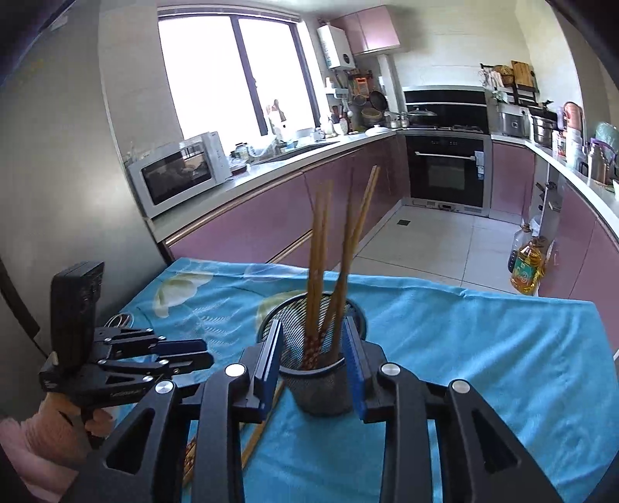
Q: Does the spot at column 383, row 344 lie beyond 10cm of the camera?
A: Yes
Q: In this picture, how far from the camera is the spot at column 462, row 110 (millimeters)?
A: 1597mm
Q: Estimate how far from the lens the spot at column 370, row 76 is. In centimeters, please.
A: 201.4cm
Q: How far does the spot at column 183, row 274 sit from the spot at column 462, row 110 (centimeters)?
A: 262.7cm
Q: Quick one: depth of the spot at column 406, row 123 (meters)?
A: 2.017m
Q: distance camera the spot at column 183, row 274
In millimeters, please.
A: 520mm
